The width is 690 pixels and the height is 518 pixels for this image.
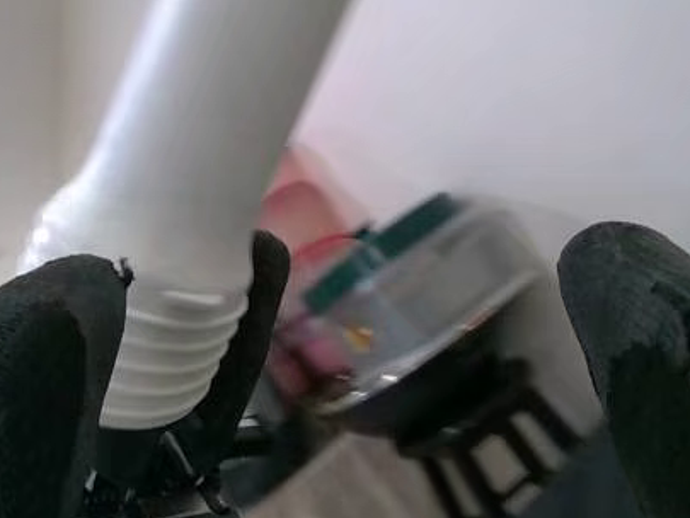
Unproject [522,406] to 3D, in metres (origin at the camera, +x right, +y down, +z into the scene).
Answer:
(0.229, 0.191, 0.943)

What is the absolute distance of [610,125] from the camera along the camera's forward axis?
33.86 inches

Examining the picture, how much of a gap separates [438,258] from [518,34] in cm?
30.5

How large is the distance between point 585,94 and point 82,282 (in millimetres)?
866

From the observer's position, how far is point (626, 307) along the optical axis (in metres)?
0.09

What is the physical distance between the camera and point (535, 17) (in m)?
0.85

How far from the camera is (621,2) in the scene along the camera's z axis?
0.81 metres

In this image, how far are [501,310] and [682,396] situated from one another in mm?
899

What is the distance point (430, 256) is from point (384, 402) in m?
0.21

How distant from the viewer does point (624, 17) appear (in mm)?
818

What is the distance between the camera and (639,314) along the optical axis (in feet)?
0.27

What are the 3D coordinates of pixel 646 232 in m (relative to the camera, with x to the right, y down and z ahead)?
(0.040, -0.004, 0.094)

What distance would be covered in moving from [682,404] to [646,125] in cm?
85.5

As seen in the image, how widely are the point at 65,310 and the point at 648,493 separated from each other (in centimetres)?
6.7

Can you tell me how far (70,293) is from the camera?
0.263 ft

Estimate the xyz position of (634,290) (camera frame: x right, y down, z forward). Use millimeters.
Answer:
(33, 3, 83)

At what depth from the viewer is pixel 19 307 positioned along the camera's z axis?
73 mm

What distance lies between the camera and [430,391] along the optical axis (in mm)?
959
